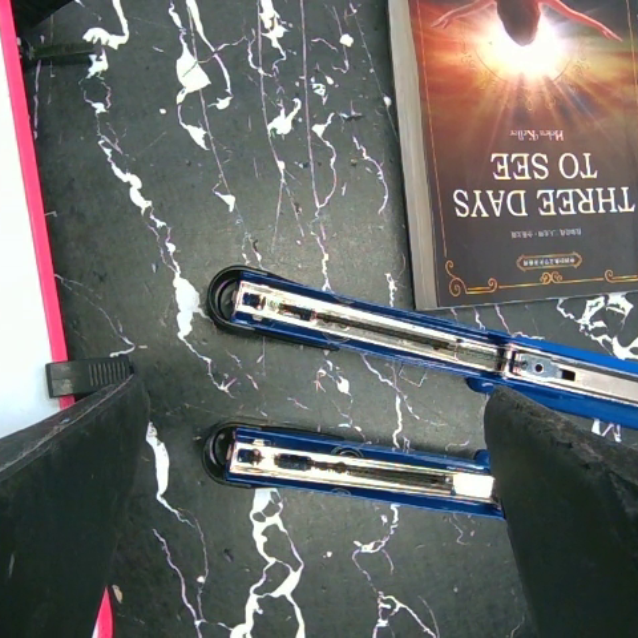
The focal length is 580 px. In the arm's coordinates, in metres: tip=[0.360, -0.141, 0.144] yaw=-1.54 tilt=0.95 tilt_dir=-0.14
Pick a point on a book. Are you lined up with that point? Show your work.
Book: at (516, 69)
Going straight down, the gripper lands at: (254, 375)
Gap right in the image ≈ 0.132 m
Gap up in the image ≈ 0.157 m
Image right, in the arm's axes = (cos(yaw), sin(yaw)) = (cos(-1.54), sin(-1.54)) = (0.031, -1.000)
Image up, in the arm's axes = (-sin(yaw), cos(yaw)) = (1.000, 0.031)
Move = gap right × image right + gap up × image up = 0.132 × (0.031, -1.000) + 0.157 × (1.000, 0.031) = (0.161, -0.127) m
New position = tip + move = (0.360, -0.141) + (0.161, -0.127) = (0.521, -0.268) m
Distance to move = √(0.161² + (-0.127)²) = 0.205 m
Lined up (within 0.02 m)? 0.205 ≥ 0.02, so no
